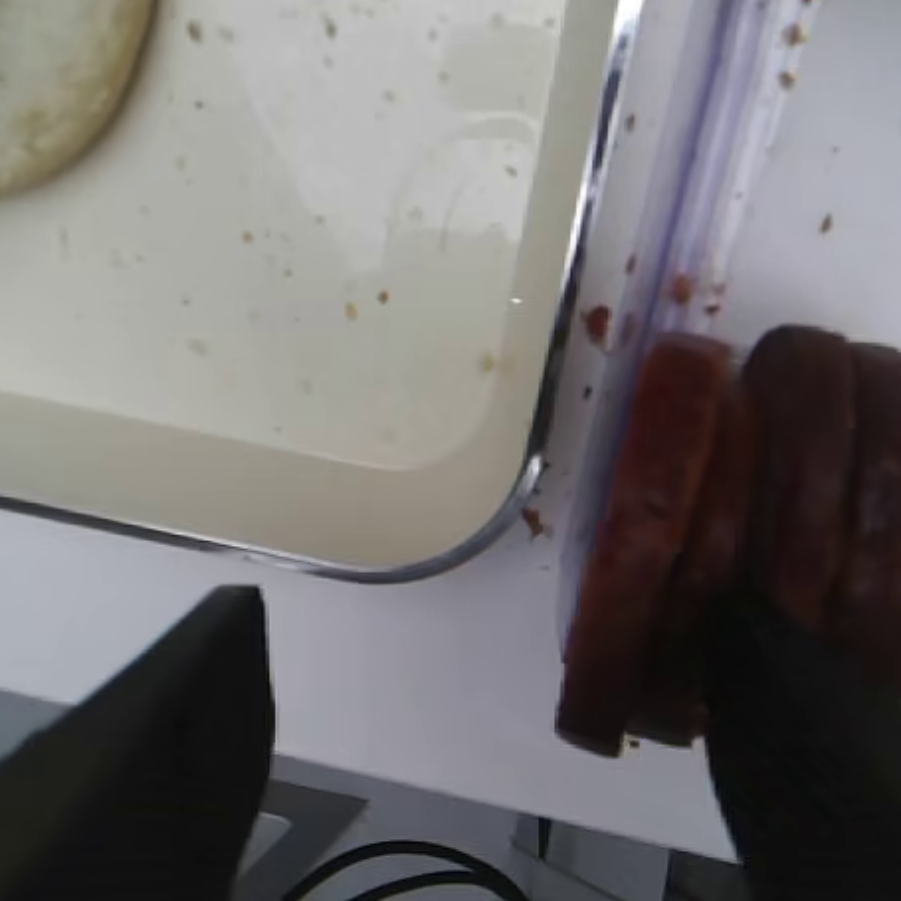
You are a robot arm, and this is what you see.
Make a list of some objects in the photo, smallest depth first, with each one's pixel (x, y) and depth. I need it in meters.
1. brown sausage: [664, 456], 0.112 m
2. brown sausage: [799, 383], 0.124 m
3. brown sausage: [672, 711], 0.124 m

